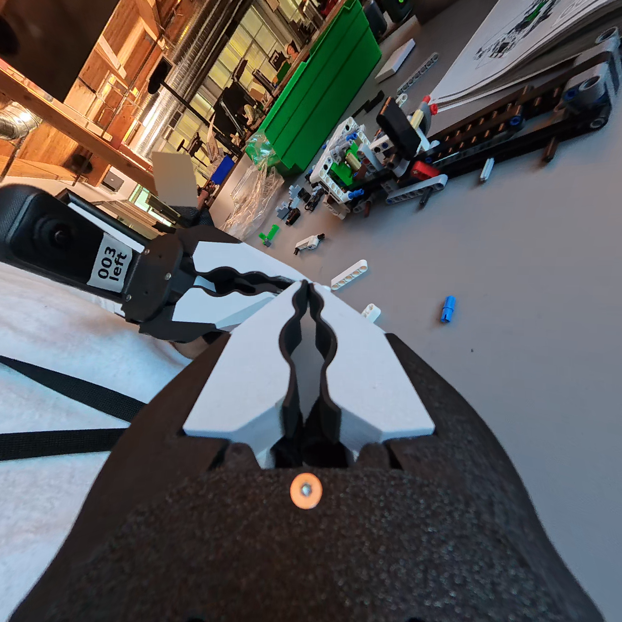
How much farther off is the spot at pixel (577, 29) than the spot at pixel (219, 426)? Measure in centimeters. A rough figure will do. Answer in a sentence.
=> The depth of the spot at pixel (577, 29) exceeds that of the spot at pixel (219, 426) by 9 centimeters.
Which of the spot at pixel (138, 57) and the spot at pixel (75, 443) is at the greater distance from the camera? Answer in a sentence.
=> Between the spot at pixel (138, 57) and the spot at pixel (75, 443), the greater distance from the camera belongs to the spot at pixel (138, 57).
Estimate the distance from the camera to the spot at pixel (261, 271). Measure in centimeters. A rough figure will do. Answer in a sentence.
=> From the look of it, the spot at pixel (261, 271) is 17 centimeters from the camera.
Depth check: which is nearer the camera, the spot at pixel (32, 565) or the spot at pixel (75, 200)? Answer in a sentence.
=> In this photo, of the spot at pixel (32, 565) and the spot at pixel (75, 200), the one closer to the camera is the spot at pixel (32, 565).
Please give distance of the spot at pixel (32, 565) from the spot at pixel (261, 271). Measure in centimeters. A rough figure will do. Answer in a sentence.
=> From the spot at pixel (32, 565) to the spot at pixel (261, 271) it is 21 centimeters.
